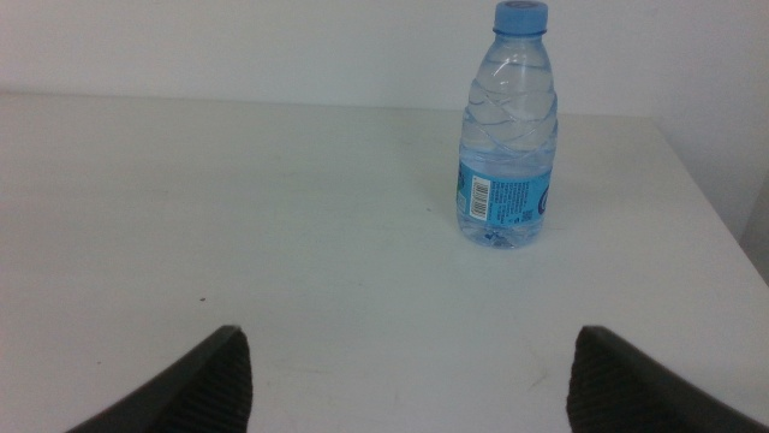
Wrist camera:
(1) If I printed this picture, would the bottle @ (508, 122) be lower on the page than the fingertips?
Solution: no
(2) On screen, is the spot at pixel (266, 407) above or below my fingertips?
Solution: below
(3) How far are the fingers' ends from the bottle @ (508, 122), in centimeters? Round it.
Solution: approx 24 cm
